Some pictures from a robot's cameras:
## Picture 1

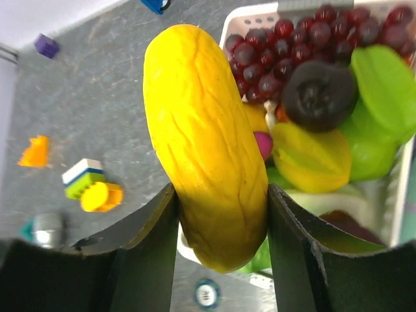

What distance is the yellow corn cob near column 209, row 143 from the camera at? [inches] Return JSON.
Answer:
{"answer_in": 4.6}
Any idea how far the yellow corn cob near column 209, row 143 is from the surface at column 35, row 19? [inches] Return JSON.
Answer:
{"answer_in": 30.3}
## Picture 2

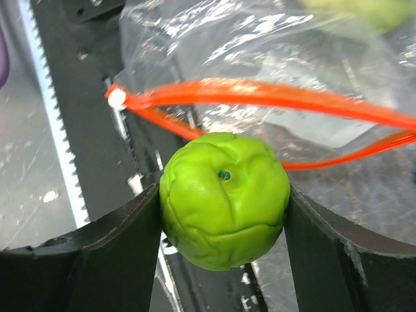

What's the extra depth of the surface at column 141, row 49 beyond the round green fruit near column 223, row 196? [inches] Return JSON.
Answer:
{"answer_in": 5.7}
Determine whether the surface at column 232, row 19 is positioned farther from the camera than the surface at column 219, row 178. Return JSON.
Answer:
{"answer": true}
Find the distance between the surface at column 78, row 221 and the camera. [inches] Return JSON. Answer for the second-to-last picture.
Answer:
{"answer_in": 21.0}
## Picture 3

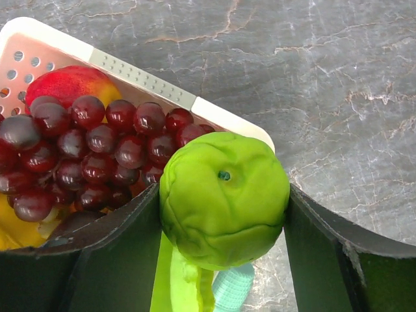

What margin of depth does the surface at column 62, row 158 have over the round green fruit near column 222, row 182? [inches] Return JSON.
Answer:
{"answer_in": 2.9}
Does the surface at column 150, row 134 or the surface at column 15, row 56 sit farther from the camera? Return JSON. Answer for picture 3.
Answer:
{"answer": "surface at column 15, row 56"}
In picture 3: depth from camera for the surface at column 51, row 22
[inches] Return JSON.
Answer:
{"answer_in": 11.3}
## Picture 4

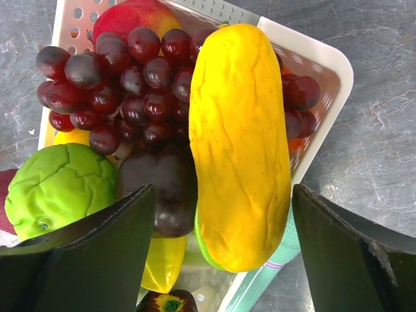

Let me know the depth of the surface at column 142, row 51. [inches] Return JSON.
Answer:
{"answer_in": 6.9}
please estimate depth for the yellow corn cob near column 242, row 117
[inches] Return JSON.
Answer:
{"answer_in": 4.9}
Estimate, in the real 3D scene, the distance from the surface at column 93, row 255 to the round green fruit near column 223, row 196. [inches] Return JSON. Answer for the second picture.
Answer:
{"answer_in": 2.2}
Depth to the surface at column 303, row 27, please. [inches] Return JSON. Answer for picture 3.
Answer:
{"answer_in": 9.9}
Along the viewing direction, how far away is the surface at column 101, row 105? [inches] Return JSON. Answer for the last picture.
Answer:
{"answer_in": 7.4}
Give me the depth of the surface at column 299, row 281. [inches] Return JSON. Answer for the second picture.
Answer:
{"answer_in": 4.4}
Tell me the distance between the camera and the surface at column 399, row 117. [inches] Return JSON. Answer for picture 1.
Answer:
{"answer_in": 7.9}
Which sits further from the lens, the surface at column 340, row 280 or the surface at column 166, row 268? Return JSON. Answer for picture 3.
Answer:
{"answer": "surface at column 166, row 268"}
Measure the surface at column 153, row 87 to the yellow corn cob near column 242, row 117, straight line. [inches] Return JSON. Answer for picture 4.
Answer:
{"answer_in": 3.2}
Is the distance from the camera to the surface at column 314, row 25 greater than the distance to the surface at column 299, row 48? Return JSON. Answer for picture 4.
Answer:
{"answer": true}
